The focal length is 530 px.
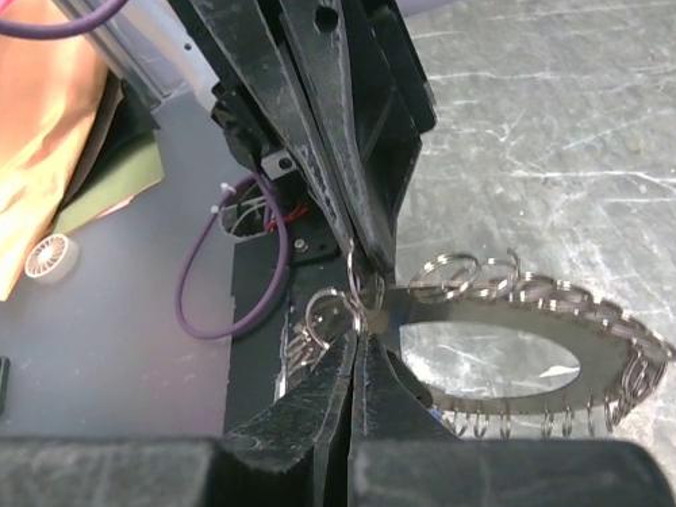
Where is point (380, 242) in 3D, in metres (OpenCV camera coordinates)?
(0.013, -0.003, 0.161)

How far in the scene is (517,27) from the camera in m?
0.597

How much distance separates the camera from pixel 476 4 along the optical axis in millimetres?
650

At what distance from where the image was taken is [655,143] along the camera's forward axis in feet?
1.447

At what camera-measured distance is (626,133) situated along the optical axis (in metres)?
0.459

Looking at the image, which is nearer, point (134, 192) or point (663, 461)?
point (663, 461)

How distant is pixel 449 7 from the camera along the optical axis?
66.9 centimetres

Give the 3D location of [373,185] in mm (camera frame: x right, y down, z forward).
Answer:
(12, -22, 175)

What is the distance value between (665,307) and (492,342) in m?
0.125

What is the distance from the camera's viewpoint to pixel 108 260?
2.072 ft

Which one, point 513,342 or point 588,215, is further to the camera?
point 588,215

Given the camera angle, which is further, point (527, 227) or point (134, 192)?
point (134, 192)

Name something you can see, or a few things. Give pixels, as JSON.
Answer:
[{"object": "keyring", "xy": [515, 350]}]

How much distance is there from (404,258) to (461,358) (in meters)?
0.112

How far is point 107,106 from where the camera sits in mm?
776

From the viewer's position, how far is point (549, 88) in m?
0.525

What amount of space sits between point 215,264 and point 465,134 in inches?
11.32
